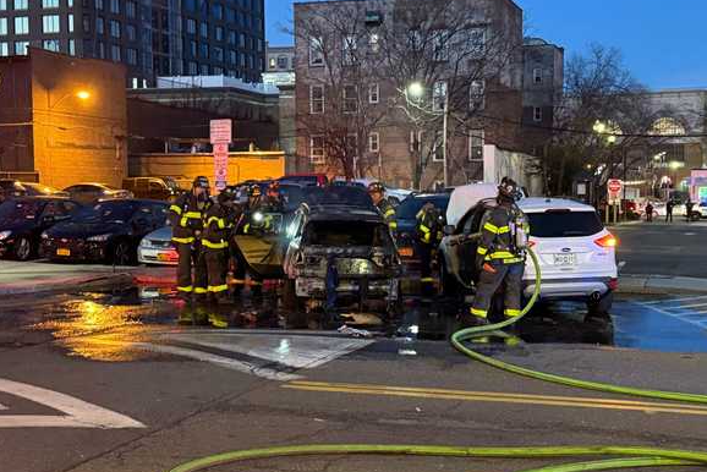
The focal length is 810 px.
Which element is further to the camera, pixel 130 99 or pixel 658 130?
pixel 658 130

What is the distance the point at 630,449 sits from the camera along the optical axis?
16.9 feet

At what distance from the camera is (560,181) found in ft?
165

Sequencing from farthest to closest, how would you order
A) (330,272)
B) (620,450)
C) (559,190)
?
(559,190), (330,272), (620,450)

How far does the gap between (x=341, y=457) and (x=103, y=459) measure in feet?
4.92

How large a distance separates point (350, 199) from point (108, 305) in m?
6.35

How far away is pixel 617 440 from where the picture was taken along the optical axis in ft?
18.0

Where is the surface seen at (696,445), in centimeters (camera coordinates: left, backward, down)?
(-229, -538, 140)

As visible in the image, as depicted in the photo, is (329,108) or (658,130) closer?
(329,108)

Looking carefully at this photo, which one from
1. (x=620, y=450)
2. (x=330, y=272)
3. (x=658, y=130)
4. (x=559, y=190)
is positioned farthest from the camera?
(x=658, y=130)

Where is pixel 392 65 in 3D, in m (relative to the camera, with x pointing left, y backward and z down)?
(-2.25, -47.03, -9.96)

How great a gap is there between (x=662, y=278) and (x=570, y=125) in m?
39.7

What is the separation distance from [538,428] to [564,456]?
64 cm

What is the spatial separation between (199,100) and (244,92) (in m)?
4.33

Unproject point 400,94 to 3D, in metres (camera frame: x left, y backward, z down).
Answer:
(-2.91, -49.85, -8.74)

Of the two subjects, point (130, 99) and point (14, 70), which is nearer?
point (14, 70)

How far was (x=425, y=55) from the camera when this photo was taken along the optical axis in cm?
4662

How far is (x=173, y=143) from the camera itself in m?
57.9

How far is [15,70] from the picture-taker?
4131cm

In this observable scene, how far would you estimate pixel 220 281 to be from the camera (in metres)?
13.0

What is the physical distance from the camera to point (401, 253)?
51.3 ft

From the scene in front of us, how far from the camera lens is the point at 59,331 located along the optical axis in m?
10.2

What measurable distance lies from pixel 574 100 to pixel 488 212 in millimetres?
48482
